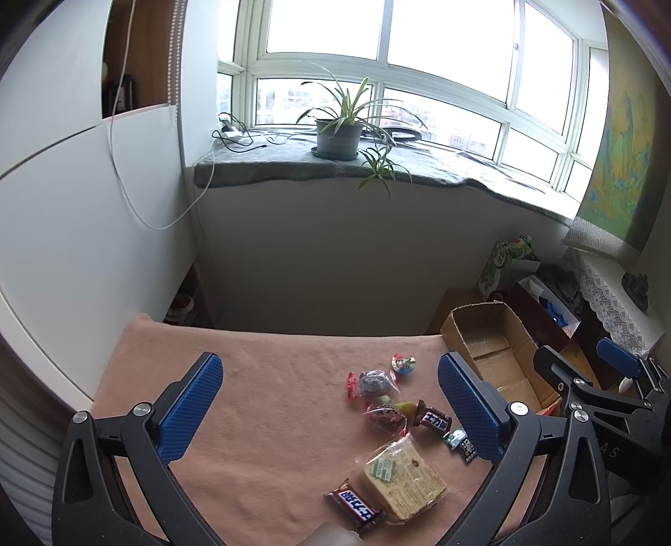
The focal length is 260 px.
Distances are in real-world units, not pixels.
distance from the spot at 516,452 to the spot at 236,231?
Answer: 32.9 in
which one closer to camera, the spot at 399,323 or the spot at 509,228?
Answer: the spot at 509,228
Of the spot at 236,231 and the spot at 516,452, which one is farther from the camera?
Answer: the spot at 236,231
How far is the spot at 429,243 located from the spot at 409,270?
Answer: 5.0 in
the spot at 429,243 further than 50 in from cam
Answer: no
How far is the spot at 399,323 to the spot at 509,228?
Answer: 24.7 in
